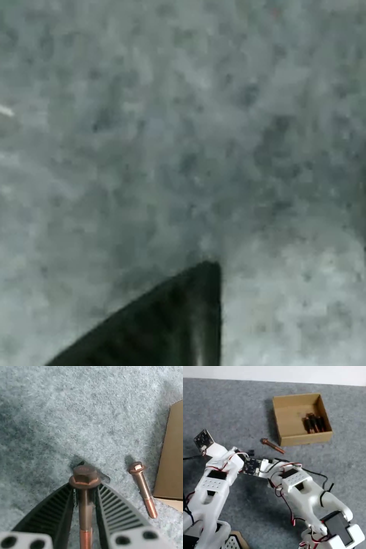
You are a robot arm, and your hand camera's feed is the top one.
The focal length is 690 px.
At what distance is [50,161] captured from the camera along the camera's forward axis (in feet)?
0.374

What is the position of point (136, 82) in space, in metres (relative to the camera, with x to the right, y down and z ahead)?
(-0.008, -0.016, 0.114)

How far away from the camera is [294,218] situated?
0.125 meters

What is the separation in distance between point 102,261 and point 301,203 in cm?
3.6

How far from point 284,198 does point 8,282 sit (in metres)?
0.048

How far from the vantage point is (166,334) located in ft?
0.347

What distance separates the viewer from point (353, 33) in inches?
4.74

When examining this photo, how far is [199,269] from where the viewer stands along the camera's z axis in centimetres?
11.9

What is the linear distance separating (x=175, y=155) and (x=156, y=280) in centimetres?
2.2

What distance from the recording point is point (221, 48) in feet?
0.380

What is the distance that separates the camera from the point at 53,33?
110 millimetres

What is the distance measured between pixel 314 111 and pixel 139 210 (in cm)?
3.5

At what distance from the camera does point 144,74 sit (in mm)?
114

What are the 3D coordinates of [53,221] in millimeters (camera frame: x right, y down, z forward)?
(-20, 6, 116)

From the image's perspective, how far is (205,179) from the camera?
4.72 inches

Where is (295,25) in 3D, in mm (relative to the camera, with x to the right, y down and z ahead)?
(19, -27, 118)

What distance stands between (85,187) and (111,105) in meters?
0.014

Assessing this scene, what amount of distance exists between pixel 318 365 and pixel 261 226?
0.098 feet
